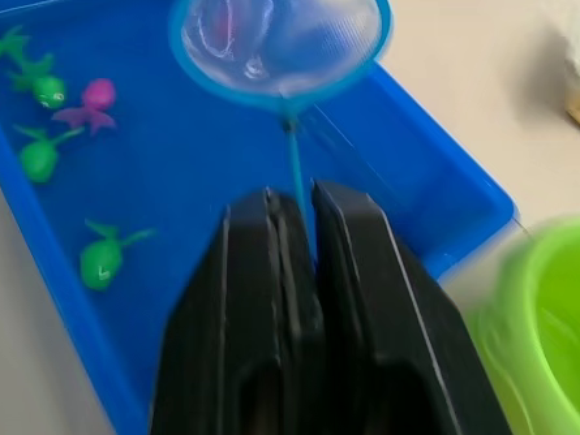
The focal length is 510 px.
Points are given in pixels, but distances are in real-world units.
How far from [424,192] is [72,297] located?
0.169 meters

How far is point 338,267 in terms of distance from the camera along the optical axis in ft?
0.220

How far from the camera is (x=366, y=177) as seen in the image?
28.0 cm

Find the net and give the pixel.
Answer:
(280,24)

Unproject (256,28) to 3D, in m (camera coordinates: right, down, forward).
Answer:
(-0.012, -0.065, 0.169)

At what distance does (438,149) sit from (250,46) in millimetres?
112

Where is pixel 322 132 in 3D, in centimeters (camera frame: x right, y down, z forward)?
(1.8, -4.8, 28.7)

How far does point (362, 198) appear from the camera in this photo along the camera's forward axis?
0.080 m

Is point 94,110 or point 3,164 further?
point 94,110

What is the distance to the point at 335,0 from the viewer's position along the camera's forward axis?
17.0cm

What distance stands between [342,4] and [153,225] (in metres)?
0.137

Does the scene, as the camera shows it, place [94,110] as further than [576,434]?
Yes

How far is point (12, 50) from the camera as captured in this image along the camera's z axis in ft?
0.921

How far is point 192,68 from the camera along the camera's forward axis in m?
0.166

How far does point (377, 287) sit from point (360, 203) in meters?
0.017

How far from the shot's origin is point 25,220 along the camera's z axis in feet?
0.605

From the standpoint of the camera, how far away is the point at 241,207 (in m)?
0.079
